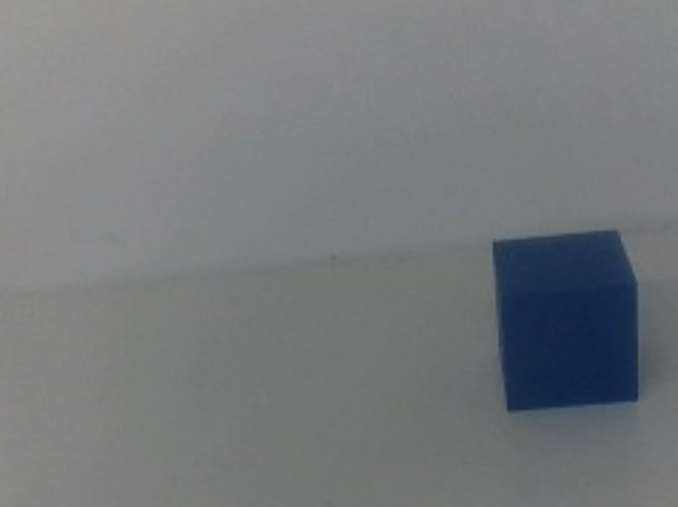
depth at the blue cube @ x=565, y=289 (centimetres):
48.1
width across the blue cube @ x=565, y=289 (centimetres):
5.2
